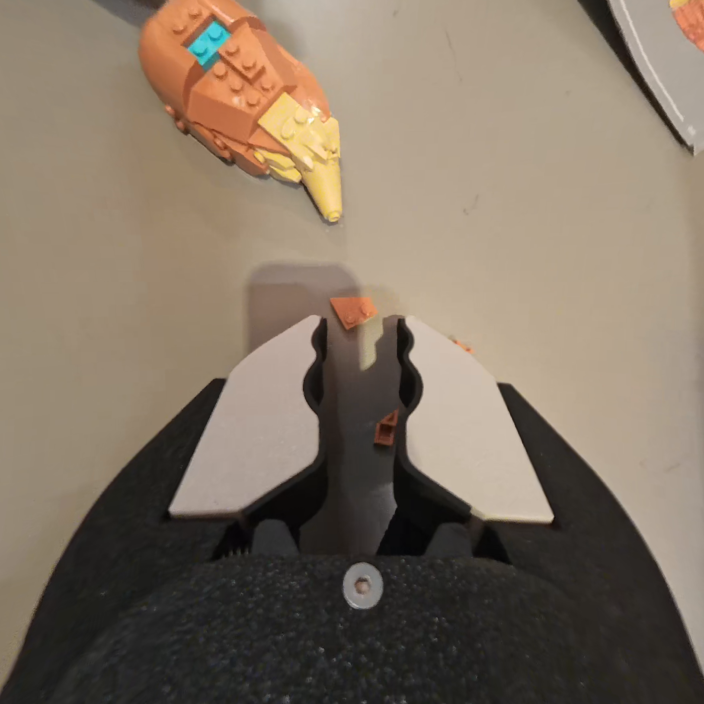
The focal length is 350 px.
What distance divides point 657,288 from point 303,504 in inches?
7.01

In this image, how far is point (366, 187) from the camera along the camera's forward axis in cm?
15.4

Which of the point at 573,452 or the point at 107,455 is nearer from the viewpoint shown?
the point at 573,452

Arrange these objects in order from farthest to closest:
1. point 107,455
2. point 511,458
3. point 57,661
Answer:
point 107,455, point 511,458, point 57,661

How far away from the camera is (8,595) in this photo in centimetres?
15.2

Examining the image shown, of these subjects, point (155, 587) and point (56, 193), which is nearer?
point (155, 587)

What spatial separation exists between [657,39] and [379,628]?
0.245 m

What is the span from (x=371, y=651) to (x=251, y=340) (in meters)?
0.125

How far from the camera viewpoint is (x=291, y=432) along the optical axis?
0.080 m

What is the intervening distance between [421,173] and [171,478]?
15.1 cm

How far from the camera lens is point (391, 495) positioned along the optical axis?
15.1 centimetres

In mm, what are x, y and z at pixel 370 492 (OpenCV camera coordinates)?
(9, 60, 151)

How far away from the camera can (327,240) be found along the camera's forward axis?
0.505 ft

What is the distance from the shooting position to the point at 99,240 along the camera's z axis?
6.09 inches

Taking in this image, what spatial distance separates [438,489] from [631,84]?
20.7 cm

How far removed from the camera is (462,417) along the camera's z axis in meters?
0.084

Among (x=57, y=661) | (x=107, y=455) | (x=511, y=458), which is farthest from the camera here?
(x=107, y=455)

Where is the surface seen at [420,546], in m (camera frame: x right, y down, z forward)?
(0.030, 0.082, 0.150)

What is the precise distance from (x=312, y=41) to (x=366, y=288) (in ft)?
0.382

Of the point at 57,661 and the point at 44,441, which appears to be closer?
the point at 57,661

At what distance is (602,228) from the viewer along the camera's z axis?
6.00 inches

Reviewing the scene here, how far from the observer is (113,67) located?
0.512 feet

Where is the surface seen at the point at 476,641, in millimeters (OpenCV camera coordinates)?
(16, 37, 46)
